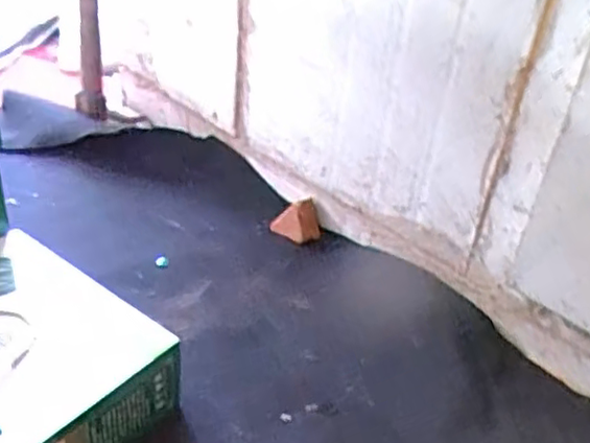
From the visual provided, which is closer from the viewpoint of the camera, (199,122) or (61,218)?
(61,218)

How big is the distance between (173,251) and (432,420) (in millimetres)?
558

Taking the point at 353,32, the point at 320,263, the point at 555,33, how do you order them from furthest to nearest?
1. the point at 320,263
2. the point at 353,32
3. the point at 555,33

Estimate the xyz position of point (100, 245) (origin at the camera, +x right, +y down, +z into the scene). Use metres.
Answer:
(-0.362, 0.044, 1.276)

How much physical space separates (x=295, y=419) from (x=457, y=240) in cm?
40.4

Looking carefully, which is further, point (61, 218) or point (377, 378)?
point (61, 218)

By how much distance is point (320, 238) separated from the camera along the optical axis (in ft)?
4.402

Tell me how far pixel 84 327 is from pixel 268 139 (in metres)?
0.608

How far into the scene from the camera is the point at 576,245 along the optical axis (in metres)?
0.946

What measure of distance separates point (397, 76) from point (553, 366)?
0.536m

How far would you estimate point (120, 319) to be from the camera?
921mm

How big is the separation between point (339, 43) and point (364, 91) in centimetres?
9.7

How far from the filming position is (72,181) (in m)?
1.361

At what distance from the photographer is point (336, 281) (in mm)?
1257

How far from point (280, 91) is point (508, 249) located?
524mm

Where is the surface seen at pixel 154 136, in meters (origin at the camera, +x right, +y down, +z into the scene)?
(-0.298, -0.180, 1.446)

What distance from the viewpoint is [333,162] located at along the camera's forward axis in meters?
1.300

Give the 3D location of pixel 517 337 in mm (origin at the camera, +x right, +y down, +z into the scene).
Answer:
(365, 191, 1123)

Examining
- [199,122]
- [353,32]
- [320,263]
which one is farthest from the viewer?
[199,122]

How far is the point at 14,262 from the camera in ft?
3.302

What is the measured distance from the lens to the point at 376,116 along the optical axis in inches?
47.17

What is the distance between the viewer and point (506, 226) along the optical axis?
42.54 inches

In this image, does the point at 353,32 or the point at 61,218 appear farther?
the point at 61,218
